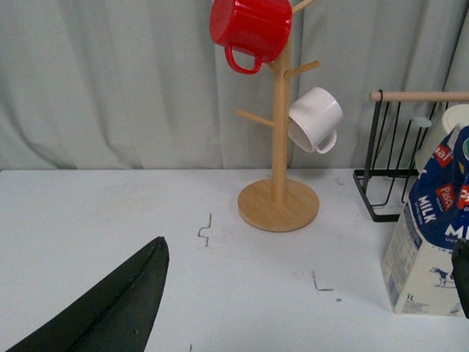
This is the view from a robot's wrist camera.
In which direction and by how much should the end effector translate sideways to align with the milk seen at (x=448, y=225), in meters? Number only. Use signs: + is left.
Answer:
-0.141
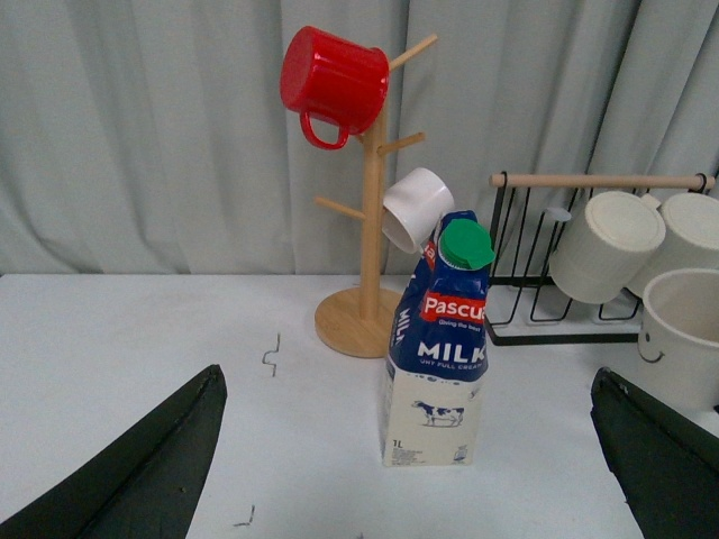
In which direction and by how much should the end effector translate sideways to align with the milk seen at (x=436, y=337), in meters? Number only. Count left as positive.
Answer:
-0.040
